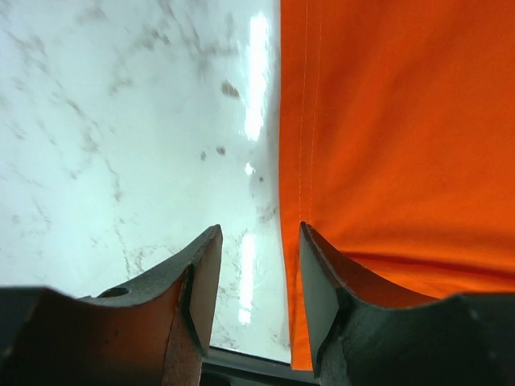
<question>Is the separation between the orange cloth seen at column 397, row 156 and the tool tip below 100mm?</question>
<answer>Yes.</answer>
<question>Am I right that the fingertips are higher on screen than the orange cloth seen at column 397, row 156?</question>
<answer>No.</answer>
